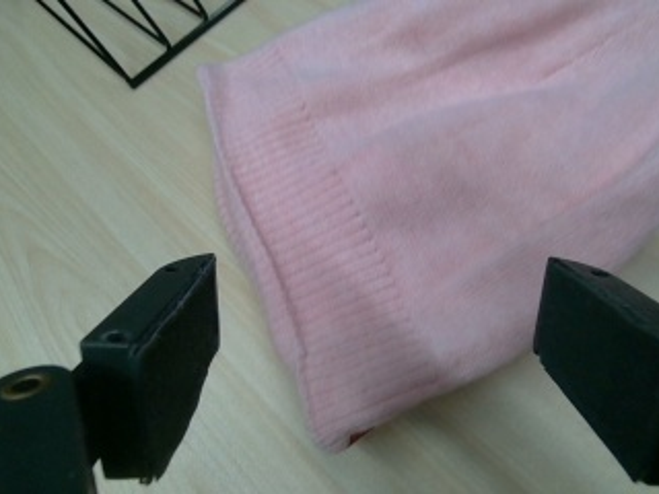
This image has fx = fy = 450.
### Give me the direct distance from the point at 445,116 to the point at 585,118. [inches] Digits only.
2.0

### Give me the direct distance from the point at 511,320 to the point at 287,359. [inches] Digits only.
3.2

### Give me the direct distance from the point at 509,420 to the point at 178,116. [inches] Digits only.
8.9

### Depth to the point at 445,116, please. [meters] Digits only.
0.180

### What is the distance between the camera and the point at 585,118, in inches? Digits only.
6.5

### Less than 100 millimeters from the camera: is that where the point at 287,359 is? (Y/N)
N

